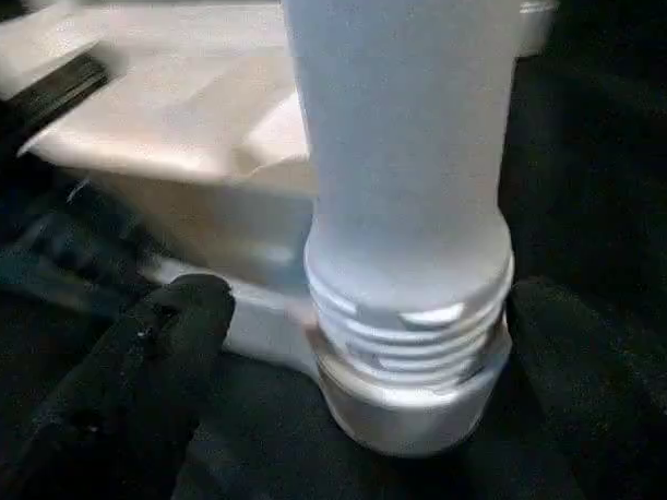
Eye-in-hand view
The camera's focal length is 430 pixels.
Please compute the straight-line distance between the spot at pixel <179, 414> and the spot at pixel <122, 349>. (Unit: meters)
0.014 m

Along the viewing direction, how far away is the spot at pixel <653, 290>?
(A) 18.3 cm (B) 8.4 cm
A

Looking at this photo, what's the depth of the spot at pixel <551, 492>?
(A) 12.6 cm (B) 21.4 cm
A

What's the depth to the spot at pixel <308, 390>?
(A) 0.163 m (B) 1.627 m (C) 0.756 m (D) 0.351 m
A

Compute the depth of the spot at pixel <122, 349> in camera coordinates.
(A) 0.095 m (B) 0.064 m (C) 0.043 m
B

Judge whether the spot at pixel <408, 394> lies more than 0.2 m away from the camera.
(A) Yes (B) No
B

